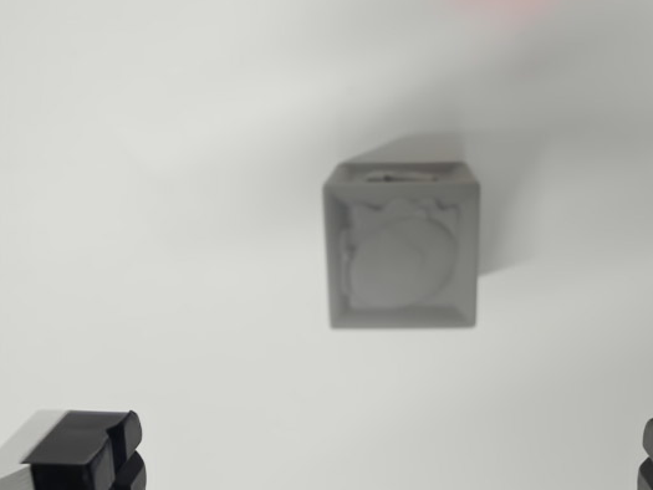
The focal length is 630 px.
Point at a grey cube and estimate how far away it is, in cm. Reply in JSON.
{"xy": [399, 213], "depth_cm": 21.9}
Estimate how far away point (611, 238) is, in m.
0.274
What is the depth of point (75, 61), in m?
0.254
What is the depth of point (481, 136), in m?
0.261
